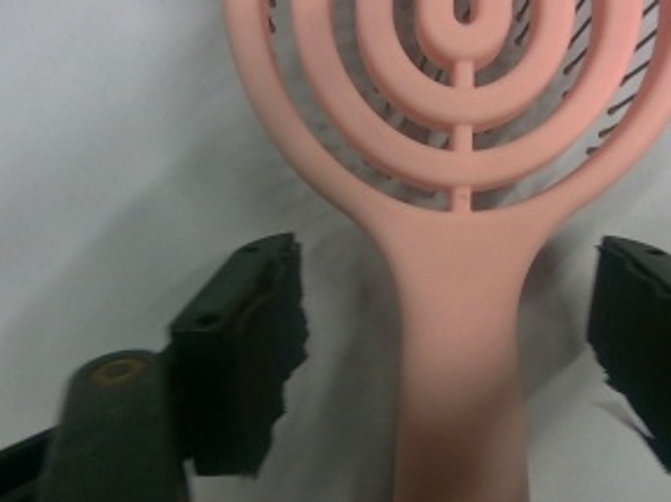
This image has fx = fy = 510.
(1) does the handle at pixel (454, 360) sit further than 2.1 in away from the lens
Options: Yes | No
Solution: Yes
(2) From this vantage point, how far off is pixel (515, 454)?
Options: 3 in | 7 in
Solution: 3 in
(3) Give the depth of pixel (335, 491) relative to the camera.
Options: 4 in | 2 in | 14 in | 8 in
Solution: 4 in
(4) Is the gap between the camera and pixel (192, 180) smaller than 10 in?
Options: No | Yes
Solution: Yes
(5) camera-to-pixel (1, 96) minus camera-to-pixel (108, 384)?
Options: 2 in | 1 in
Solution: 2 in
